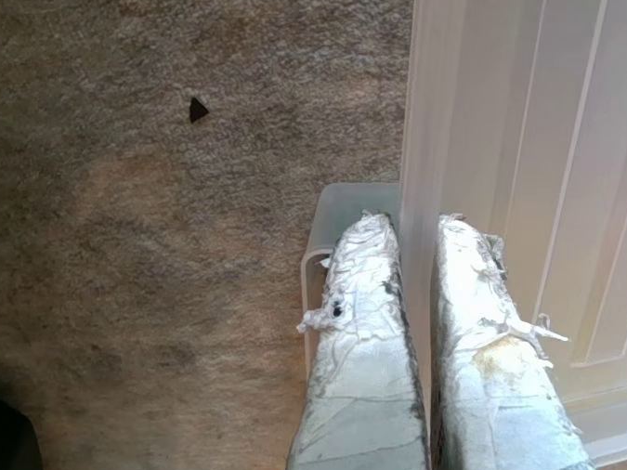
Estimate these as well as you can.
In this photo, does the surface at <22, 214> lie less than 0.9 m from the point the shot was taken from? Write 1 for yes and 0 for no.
1
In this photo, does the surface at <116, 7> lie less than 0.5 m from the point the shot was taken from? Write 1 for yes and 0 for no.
1
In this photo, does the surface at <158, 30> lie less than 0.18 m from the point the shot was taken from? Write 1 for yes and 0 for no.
0
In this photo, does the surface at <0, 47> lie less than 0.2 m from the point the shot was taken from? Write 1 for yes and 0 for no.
0
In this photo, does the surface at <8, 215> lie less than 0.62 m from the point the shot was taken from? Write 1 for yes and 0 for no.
1
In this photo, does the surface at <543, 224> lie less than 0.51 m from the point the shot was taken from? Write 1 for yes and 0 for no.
1
